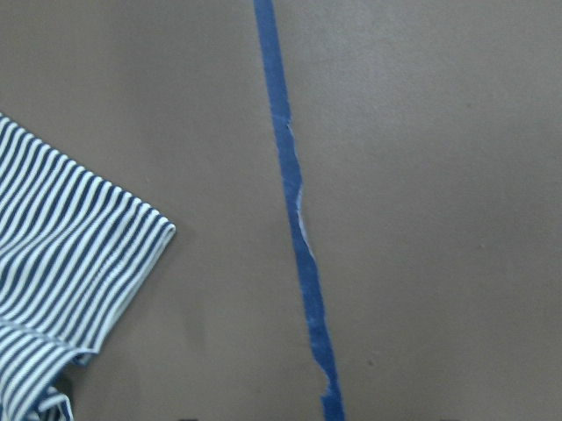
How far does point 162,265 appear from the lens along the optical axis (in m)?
0.211

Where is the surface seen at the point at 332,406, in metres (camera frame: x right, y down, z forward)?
(0.024, 0.094, 0.193)

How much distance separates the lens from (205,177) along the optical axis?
0.698 feet

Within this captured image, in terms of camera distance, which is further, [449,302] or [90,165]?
[90,165]

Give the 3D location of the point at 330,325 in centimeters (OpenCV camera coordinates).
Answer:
(2.3, 5.6, 19.6)

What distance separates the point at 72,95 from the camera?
0.229m

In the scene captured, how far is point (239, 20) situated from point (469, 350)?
202 mm

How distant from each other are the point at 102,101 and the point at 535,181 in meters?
0.226

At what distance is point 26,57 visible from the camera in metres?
0.235

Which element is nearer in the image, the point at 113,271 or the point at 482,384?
the point at 482,384

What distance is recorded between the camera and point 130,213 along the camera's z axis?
0.215 meters

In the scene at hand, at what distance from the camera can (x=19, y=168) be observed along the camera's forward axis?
8.99 inches

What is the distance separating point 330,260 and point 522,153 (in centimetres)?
10.4

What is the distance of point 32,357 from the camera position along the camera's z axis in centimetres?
19.7

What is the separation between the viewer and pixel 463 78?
0.199 meters

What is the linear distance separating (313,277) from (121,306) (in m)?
0.101

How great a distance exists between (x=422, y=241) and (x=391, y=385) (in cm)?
6.9

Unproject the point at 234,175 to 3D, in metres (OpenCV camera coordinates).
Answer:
(-0.024, -0.017, 0.210)

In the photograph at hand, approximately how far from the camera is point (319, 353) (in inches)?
7.71

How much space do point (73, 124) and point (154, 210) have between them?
70 millimetres

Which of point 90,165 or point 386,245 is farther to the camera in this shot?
point 90,165
